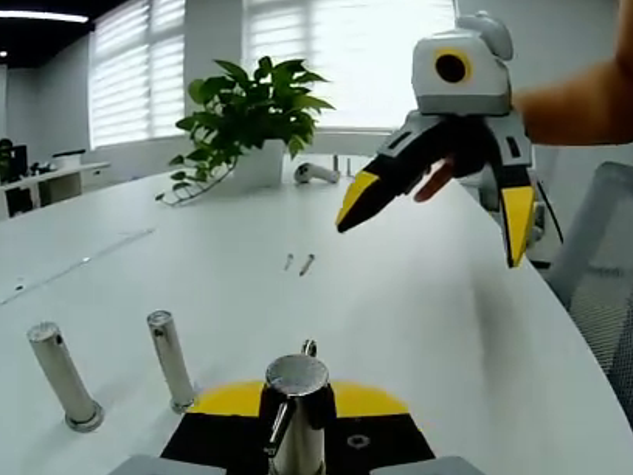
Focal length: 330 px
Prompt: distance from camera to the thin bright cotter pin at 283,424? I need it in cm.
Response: 9.0 centimeters

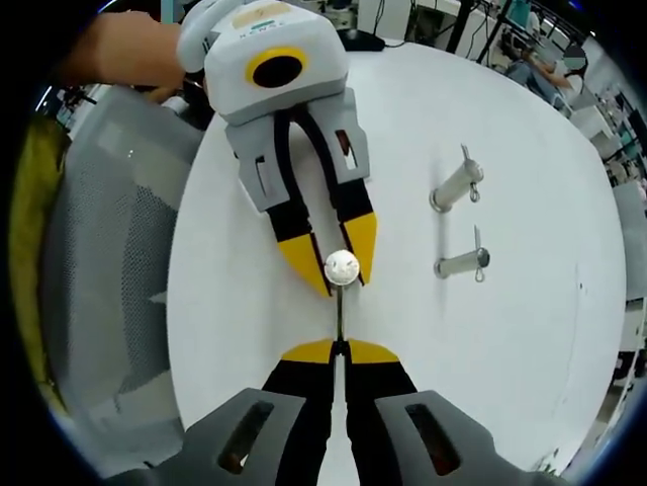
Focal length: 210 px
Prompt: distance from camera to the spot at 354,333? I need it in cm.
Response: 16.8 centimeters

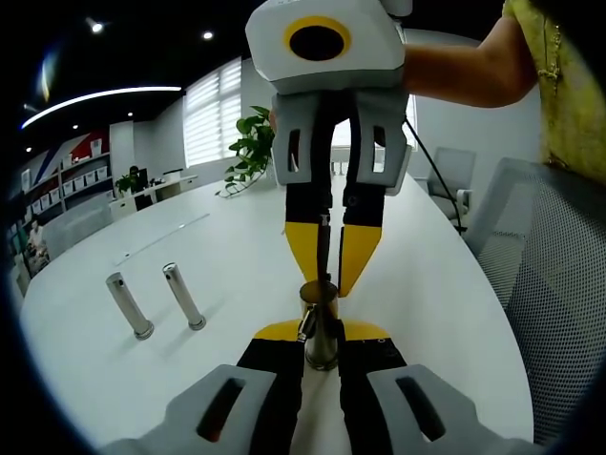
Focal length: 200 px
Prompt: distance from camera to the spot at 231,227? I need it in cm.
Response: 38.9 centimeters

